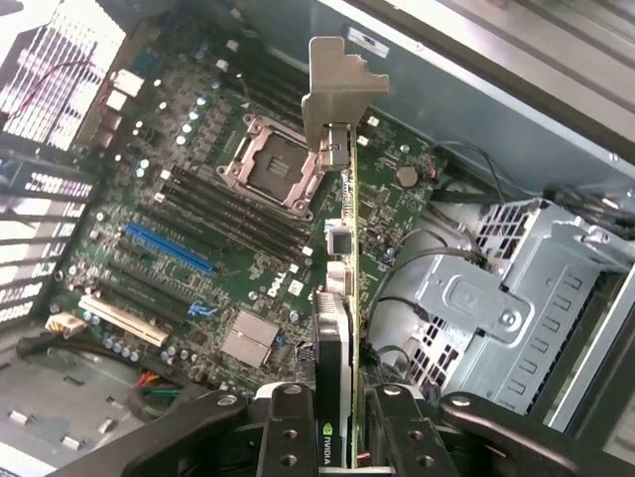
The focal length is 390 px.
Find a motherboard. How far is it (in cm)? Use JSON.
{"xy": [192, 272], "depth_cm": 37.7}
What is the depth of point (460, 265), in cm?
30.3
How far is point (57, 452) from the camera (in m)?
0.247
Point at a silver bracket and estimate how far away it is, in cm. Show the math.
Location: (457, 292)
Endpoints: (425, 276), (522, 323)
Span in the image = √((522 - 425)² + (323 - 276)²) = 108 px
Actual span ≈ 8.6 cm
Depth = focal length × actual span / span in the image = 390 × 8.6 / 108 = 31.1 cm
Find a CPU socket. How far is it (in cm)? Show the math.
Location: (274, 169)
Endpoints: (239, 146), (317, 188)
Span in the image = √((317 - 239)² + (188 - 146)²) = 89 px
Actual span ≈ 8.3 cm
Depth = focal length × actual span / span in the image = 390 × 8.3 / 89 = 36.4 cm
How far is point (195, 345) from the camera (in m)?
0.379
